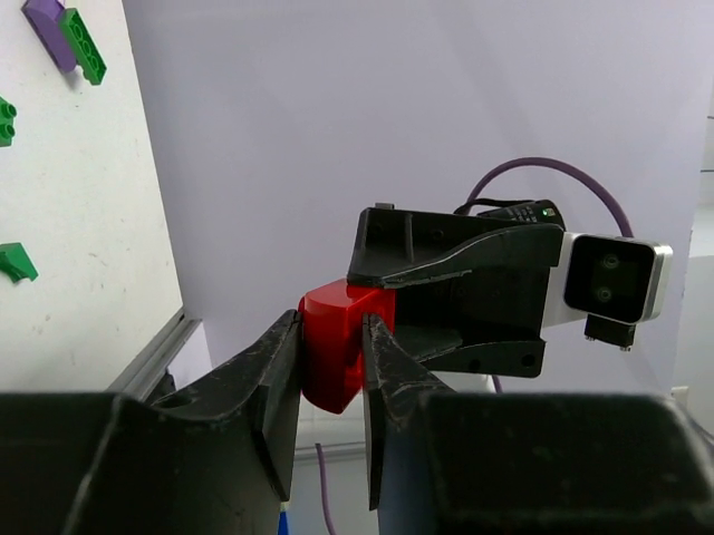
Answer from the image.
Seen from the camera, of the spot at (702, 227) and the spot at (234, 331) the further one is the spot at (702, 227).
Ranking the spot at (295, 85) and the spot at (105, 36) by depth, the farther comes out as the spot at (295, 85).
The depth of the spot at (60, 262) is 417 millimetres.
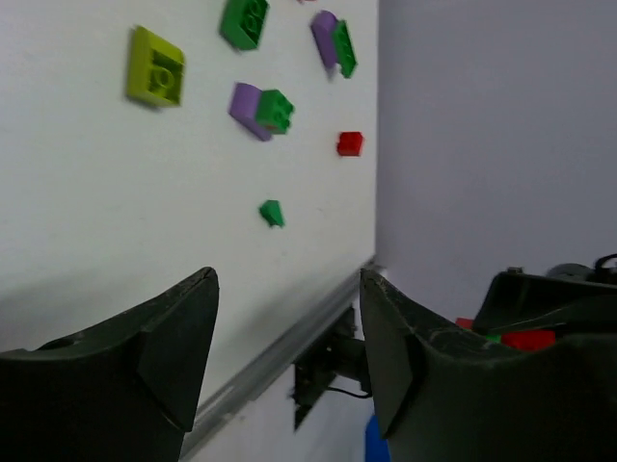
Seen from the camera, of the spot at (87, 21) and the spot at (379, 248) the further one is the spot at (379, 248).
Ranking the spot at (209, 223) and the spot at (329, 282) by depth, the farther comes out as the spot at (329, 282).
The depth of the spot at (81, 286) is 252 millimetres.
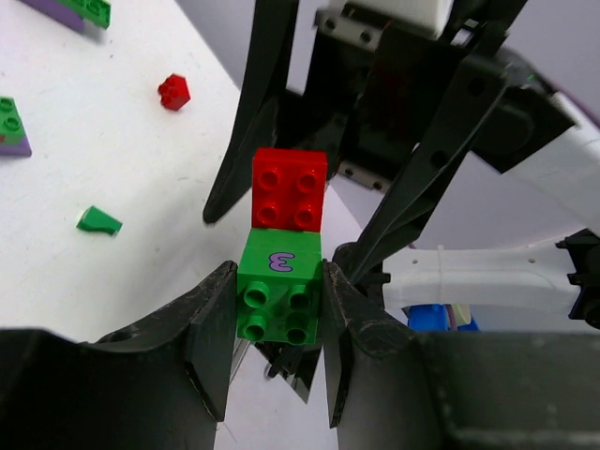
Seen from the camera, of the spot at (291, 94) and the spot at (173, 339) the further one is the spot at (291, 94).
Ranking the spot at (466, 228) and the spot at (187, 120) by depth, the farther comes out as the spot at (466, 228).
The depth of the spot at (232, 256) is 473 millimetres.
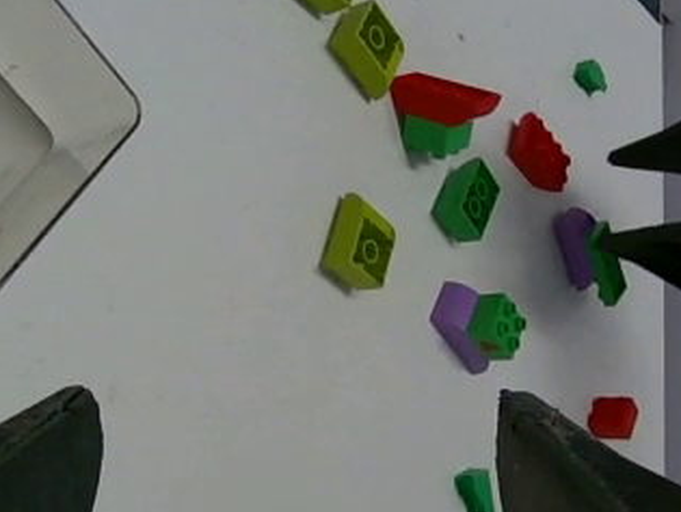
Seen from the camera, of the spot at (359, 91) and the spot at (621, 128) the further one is the spot at (621, 128).
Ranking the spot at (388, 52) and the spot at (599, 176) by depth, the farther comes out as the spot at (599, 176).
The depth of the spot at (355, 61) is 501 millimetres.
